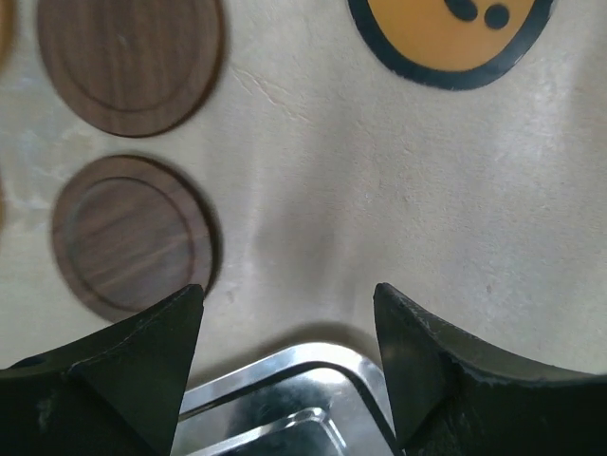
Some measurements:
Input: What's the length of the vector from the spot at (x=216, y=218) to the spot at (x=207, y=406), in inches? Tell me briefly.
Output: The real-world distance between the spot at (x=216, y=218) and the spot at (x=207, y=406) is approximately 4.2 in.
Input: Camera distance of the spot at (x=76, y=441), in inches? Tell me briefly.
Output: Along the camera's viewing axis, the spot at (x=76, y=441) is 2.6 in out.
Input: What distance is the spot at (x=362, y=361) from the camera at, in inches? Tell me briefly.
Output: The range from the camera to the spot at (x=362, y=361) is 7.3 in.
